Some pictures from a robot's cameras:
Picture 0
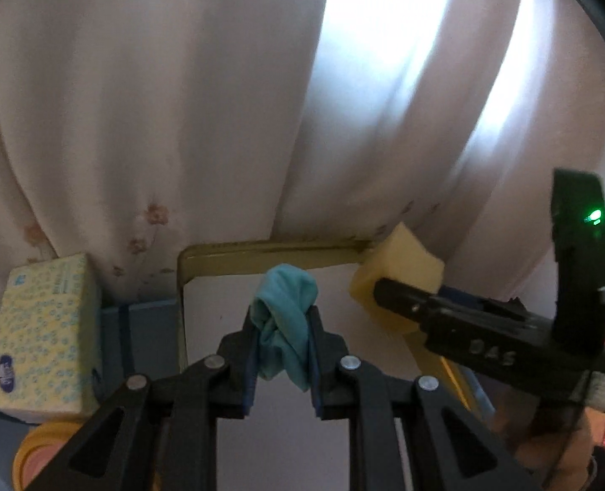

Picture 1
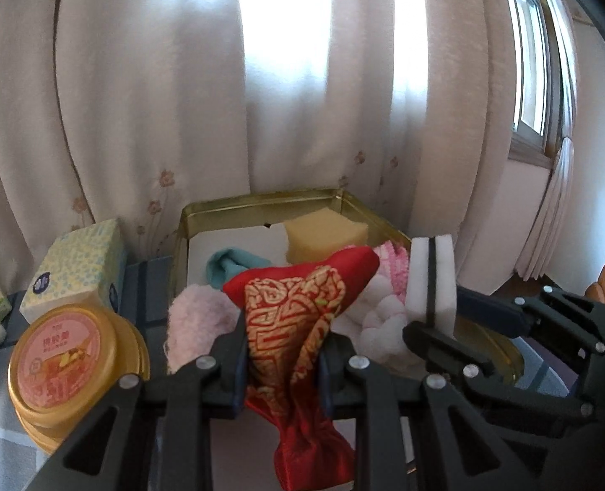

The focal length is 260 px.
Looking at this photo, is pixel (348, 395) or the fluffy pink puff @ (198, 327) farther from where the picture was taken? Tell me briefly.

My answer is the fluffy pink puff @ (198, 327).

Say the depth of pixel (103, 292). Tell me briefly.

Pixel (103, 292) sits about 6.2 inches away.

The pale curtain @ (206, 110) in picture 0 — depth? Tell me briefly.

4.5 inches from the camera.

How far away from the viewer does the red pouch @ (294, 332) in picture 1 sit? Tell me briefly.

About 3.4 inches from the camera.

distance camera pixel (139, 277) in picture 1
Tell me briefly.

9.2 inches, roughly.

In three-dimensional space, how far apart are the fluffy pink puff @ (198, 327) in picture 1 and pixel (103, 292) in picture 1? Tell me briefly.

My estimate is 4.6 inches.

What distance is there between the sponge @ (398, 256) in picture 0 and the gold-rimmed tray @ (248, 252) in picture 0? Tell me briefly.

About 4.9 inches.

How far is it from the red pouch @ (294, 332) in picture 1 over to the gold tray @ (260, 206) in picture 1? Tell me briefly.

I'd say 9.1 inches.

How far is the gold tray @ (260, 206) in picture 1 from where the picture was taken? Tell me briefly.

I'd say 11.8 inches.

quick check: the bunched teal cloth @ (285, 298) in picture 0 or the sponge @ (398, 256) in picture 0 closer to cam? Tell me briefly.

The bunched teal cloth is closer.

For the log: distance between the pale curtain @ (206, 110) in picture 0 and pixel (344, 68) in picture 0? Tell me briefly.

My estimate is 3.4 inches.

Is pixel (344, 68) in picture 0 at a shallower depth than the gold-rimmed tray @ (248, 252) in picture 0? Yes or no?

Yes

